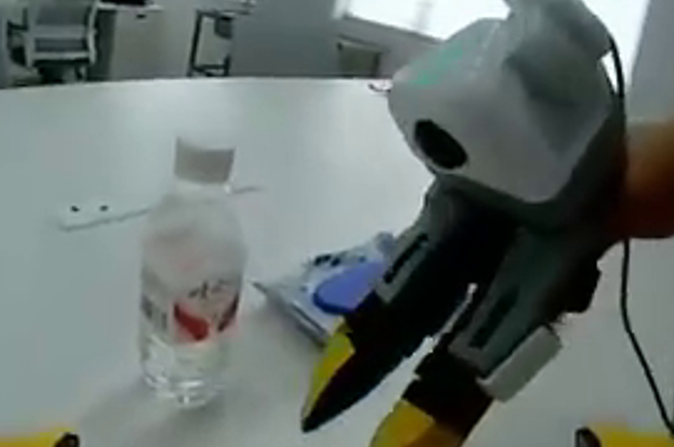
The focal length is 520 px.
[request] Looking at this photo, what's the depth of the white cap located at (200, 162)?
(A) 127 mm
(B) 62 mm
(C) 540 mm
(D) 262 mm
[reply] D
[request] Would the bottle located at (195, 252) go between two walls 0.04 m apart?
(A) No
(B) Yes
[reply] A
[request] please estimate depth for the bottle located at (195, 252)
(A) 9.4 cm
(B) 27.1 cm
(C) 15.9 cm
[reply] B
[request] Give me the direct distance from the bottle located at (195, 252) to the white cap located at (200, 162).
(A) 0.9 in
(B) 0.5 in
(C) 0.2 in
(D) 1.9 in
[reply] D
